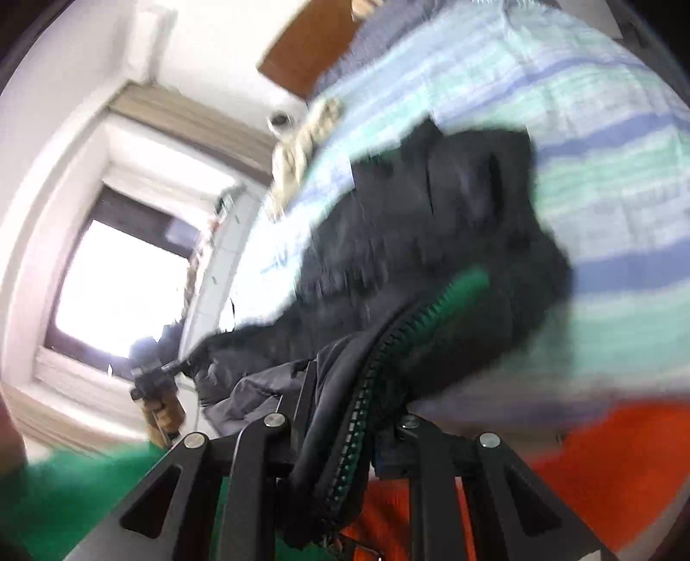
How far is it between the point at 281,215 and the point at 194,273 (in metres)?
1.888

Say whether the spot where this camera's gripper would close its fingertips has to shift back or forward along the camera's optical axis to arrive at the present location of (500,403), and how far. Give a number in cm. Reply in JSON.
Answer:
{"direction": "forward", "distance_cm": 7.8}

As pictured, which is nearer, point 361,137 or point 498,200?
point 498,200

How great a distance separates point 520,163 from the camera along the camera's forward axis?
24.7cm

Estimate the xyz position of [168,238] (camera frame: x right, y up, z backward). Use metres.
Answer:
(-1.994, 0.705, -2.604)

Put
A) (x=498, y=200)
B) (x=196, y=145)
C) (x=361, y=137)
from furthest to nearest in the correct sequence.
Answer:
(x=196, y=145)
(x=361, y=137)
(x=498, y=200)

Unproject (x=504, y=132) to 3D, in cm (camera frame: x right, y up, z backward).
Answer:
(23.2, 23.3, -26.5)

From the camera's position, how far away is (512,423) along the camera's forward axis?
7.44 inches

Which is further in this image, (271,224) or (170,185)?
(170,185)

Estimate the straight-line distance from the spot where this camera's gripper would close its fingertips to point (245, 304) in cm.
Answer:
86.1

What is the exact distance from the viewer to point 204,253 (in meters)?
2.353

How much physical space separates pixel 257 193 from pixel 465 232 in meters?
2.450

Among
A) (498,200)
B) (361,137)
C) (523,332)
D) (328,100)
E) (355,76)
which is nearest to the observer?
(523,332)

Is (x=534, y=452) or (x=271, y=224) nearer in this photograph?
(x=534, y=452)

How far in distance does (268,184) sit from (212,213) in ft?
2.487

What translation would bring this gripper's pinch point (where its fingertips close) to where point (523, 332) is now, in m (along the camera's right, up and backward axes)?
(0.173, 0.005, -0.078)

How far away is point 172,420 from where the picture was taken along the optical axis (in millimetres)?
377

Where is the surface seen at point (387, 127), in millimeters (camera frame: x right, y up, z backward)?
(128, 450, -587)

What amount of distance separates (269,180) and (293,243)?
192.7 centimetres

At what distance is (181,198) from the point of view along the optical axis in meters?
2.420

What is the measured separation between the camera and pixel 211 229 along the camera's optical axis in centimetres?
245.4

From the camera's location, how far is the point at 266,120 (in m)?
2.061

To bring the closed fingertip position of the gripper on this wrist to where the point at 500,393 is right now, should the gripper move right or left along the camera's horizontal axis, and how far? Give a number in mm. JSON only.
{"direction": "right", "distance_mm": 154}

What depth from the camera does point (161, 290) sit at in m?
2.569

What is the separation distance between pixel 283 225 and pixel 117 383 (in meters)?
2.428

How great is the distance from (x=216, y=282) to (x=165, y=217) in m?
1.376

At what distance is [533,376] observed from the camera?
7.52 inches
